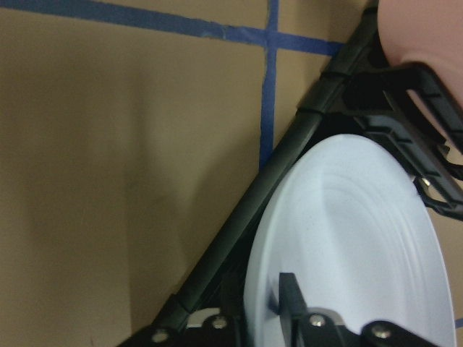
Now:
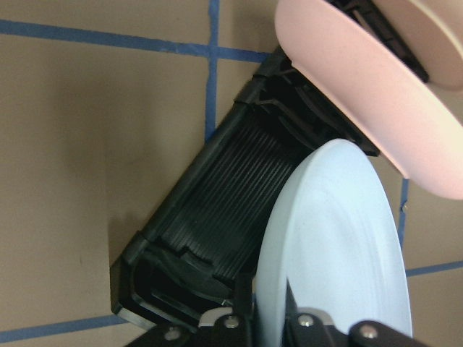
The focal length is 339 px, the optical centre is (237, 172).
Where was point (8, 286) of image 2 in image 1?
out of view
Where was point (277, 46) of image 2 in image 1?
[352, 33]
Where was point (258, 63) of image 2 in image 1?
[328, 57]
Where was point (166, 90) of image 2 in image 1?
[210, 93]
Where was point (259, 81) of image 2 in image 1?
[334, 81]
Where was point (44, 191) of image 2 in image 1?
[34, 249]
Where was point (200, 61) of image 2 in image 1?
[254, 51]
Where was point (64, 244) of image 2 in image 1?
[64, 322]
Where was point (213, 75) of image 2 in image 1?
[271, 72]
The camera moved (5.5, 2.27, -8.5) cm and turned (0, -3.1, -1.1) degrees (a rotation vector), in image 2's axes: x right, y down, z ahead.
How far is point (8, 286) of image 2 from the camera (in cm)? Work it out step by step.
Match in image 1: out of view, so can't triangulate
Estimated depth ≈ 26.7 cm
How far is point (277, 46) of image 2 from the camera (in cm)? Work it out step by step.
Match in image 1: (352, 33)
Lens distortion: small
Corrected for the turn = (352, 33) rotated by (0, 3.1, 1.1) degrees = (376, 33)
Disparity in x = 376 - 277 = 99 px
Pixels from centre = 376 - 237 = 139 px
Depth = (focal length * move right - pixels from centre * move ahead) / disparity = (339 * 5.5 - 139 * (-8.5)) / 99 = (1864.5 - (-1181.5)) / 99 = 3046 / 99 = 30.8 cm
